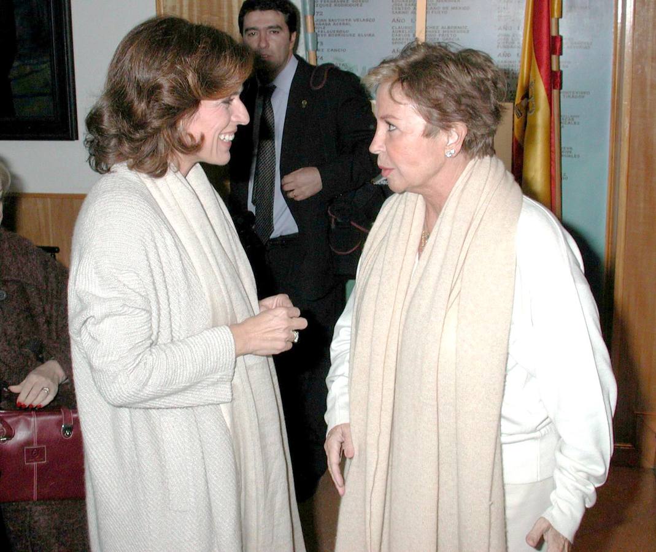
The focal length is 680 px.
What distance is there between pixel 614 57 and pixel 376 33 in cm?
109

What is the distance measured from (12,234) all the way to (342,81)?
1385mm

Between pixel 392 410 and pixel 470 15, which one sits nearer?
pixel 392 410

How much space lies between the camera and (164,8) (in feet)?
10.5

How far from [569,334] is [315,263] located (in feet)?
5.04

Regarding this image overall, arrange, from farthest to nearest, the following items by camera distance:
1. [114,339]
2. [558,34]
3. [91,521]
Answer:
1. [558,34]
2. [91,521]
3. [114,339]

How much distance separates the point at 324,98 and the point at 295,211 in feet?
1.56

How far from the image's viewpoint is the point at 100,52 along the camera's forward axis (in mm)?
3271

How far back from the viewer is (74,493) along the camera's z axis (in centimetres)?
188

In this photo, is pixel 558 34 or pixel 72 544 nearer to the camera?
pixel 72 544

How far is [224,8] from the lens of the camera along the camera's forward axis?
3.17 m

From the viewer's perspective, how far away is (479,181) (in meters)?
1.45

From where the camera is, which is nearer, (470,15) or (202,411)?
(202,411)

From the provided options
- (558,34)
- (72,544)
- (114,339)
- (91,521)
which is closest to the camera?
(114,339)

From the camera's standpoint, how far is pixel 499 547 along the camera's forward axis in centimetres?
137

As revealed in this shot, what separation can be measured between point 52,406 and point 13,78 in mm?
2017

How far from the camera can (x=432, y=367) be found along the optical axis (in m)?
1.40

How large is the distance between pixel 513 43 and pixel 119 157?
2.29m

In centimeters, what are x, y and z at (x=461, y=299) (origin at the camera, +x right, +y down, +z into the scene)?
(27, 5, 138)

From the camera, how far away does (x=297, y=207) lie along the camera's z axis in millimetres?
2680

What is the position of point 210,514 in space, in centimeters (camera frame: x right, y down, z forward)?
(-24, 50, 142)

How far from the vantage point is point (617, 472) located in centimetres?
325

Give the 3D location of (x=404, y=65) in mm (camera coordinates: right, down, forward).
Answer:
(164, -449, 1455)
